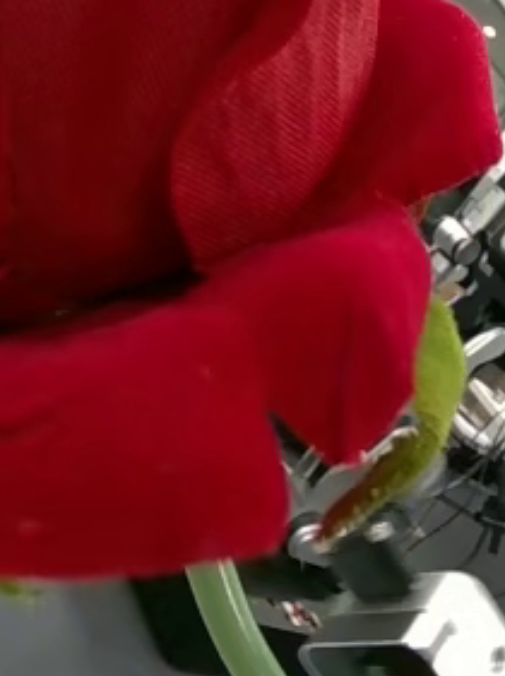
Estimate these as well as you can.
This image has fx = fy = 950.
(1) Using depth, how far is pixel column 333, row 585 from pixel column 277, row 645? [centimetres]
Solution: 44.2 centimetres
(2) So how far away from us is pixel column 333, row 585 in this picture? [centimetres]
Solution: 266.8 centimetres
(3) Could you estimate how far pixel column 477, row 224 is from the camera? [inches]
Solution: 94.8 inches
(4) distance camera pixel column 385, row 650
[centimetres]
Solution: 20.3 centimetres
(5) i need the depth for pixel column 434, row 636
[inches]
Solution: 7.9 inches
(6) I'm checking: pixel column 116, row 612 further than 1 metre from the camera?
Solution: yes
